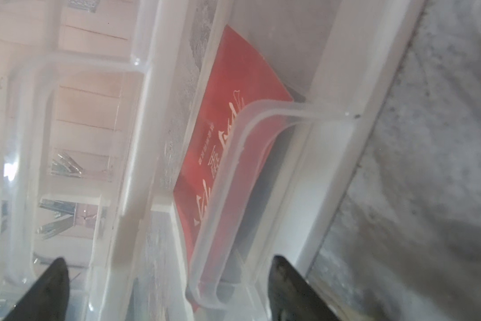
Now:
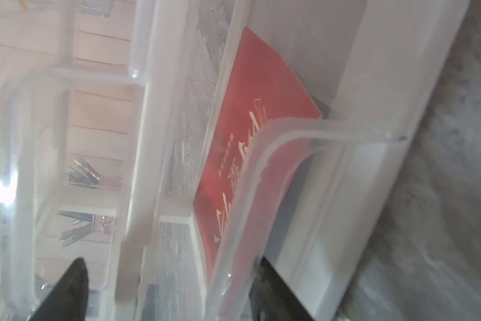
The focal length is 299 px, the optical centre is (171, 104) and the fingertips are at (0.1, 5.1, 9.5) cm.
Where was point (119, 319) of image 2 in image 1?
[112, 287]
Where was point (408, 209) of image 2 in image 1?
[355, 178]
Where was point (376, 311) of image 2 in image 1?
[328, 269]
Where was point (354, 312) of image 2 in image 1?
[311, 272]
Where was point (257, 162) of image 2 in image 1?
[237, 140]
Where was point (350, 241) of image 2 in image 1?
[319, 213]
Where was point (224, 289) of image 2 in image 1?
[204, 262]
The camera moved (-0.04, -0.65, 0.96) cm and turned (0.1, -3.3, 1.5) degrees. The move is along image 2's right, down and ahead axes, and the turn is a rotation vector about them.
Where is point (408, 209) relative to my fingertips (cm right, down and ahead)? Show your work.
Same point in image 1: (355, 178)
Lens distortion: small
Without the rotation = (355, 178) rotated by (-0.1, 3.3, -1.5) degrees = (382, 176)
Parallax in y = 176 − 209 = -33 px
Pixels from centre = 176 − 104 = 72 px
Depth = (focal length × move down − pixels from centre × move ahead) ÷ parallax = (299 × (-0.65) − 72 × 0.96) ÷ (-33) = (-194.35 − 69.12) ÷ (-33) = -263.47 ÷ (-33) = 8.0 cm
Right of the camera ≈ 6.4 cm
Down from the camera ≈ 2.6 cm
Offset = (right, down, depth) − fingertips = (6.4, 2.6, 8.0) − (0.1, 5.1, 9.5) = (6.3, -2.5, -1.5) cm
Between the fingers? no
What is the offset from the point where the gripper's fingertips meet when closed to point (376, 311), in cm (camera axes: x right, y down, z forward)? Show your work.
Same point in image 1: (328, 269)
Lens distortion: small
Without the rotation = (328, 269) rotated by (-0.1, 3.3, -1.5) degrees = (355, 271)
Parallax in y = 271 − 311 = -40 px
Pixels from centre = 271 − 104 = 167 px
Depth = (focal length × move down − pixels from centre × move ahead) ÷ parallax = (299 × (-0.65) − 167 × 0.96) ÷ (-40) = (-194.35 − 160.32) ÷ (-40) = -354.67 ÷ (-40) = 8.9 cm
Right of the camera ≈ 6.1 cm
Down from the camera ≈ 5.7 cm
Offset = (right, down, depth) − fingertips = (6.1, 5.7, 8.9) − (0.1, 5.1, 9.5) = (6.0, 0.6, -0.6) cm
Between the fingers? no
